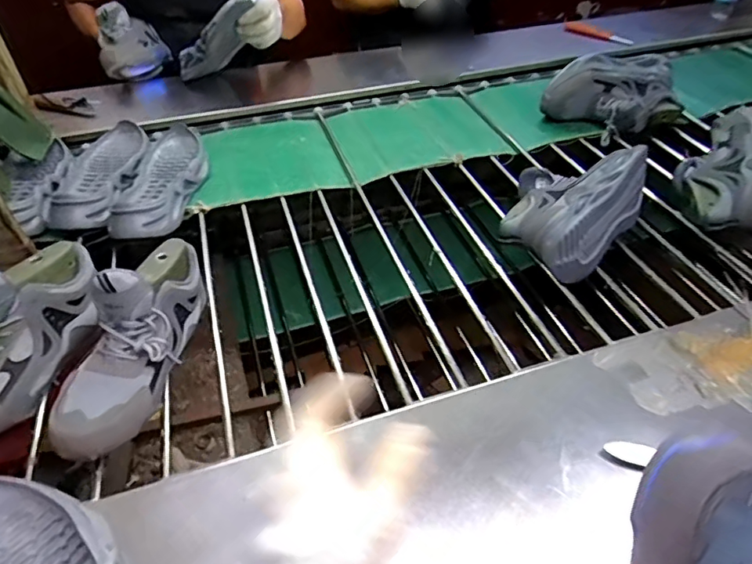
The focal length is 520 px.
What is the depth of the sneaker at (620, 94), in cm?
110.8
